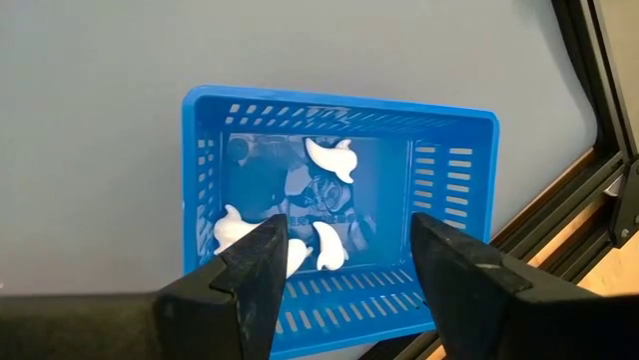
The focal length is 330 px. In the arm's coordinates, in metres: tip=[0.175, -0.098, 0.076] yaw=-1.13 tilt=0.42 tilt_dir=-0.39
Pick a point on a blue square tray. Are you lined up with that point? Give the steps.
Blue square tray: at (200, 150)
Going straight down, the gripper lands at: (289, 197)
Gap right in the picture ≈ -0.048 m
Gap up in the picture ≈ 0.028 m
Picture right, in the arm's axes = (cos(yaw), sin(yaw)) = (cos(-1.13), sin(-1.13)) = (0.427, -0.904)
Picture up, in the arm's axes = (-sin(yaw), cos(yaw)) = (0.904, 0.427)
Move = gap right × picture right + gap up × picture up = -0.048 × (0.427, -0.904) + 0.028 × (0.904, 0.427) = (0.005, 0.055) m
Goal = tip + move = (0.175, -0.098) + (0.005, 0.055) = (0.180, -0.043) m
Length of the move = √(0.005² + 0.055²) = 0.055 m
Lined up (within 0.02 m)? 0.055 ≥ 0.02, so no
